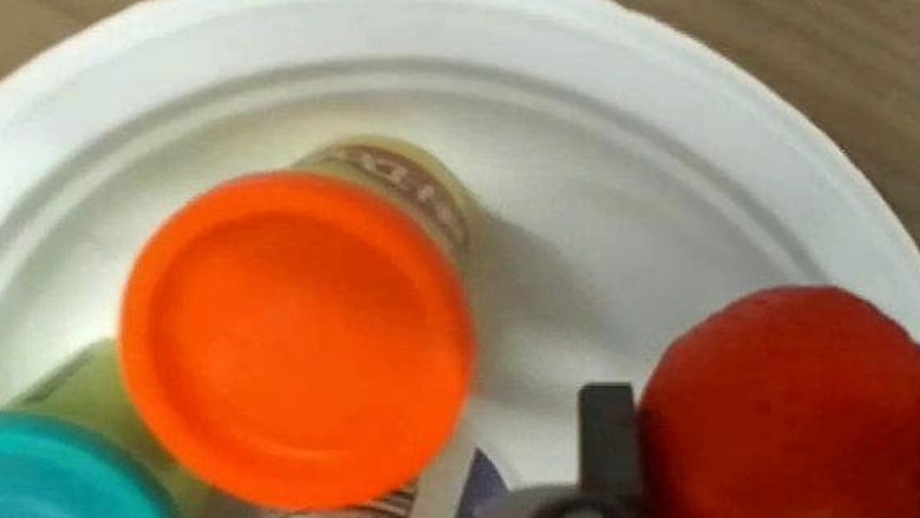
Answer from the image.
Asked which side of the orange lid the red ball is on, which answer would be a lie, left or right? left
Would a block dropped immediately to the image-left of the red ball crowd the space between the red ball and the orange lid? yes
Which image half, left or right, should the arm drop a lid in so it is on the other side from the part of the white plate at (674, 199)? left
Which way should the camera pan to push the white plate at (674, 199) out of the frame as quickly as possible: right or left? left
